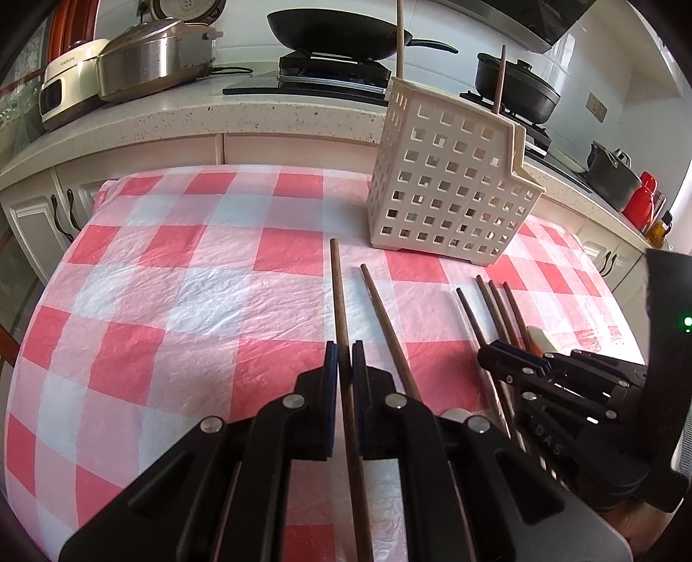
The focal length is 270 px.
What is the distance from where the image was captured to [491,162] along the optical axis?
170mm

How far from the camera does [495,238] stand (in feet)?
0.749

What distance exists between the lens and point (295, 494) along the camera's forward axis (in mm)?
107

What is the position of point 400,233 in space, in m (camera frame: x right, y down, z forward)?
(0.050, -0.046, 0.235)

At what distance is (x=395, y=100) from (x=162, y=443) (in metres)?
0.296

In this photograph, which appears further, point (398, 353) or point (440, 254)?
point (440, 254)

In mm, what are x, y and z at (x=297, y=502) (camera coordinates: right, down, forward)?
(-25, 114, 103)

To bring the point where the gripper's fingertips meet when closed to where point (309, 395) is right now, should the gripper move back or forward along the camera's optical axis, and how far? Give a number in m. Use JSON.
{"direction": "back", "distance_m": 0.044}

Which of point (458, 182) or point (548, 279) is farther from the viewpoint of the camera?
point (548, 279)

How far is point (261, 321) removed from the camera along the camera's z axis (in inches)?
6.89

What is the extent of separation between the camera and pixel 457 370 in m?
0.173

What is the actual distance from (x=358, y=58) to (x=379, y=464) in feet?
1.972

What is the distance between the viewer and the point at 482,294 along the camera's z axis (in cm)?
23.0

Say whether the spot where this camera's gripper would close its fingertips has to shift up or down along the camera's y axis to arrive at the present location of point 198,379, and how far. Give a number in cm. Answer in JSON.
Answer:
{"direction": "down", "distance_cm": 2.3}

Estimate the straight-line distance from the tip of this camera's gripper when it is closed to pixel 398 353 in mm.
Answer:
58

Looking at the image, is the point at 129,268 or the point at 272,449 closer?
the point at 272,449

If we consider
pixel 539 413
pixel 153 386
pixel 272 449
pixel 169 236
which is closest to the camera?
pixel 272 449

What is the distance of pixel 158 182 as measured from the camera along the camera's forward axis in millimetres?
274

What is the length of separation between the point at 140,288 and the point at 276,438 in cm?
18.5

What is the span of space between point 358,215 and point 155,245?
20.9 cm

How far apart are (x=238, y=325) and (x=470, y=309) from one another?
0.183 m

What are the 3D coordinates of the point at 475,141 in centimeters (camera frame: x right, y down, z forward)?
(9.6, -10.5, 15.9)

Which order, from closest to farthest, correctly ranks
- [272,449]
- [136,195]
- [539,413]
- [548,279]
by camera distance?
[272,449] → [539,413] → [136,195] → [548,279]

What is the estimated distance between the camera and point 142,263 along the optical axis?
18.6cm

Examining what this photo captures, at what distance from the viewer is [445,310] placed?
0.209m

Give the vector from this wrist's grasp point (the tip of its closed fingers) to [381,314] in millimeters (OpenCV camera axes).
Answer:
(27, -13, 62)

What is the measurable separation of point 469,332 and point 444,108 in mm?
171
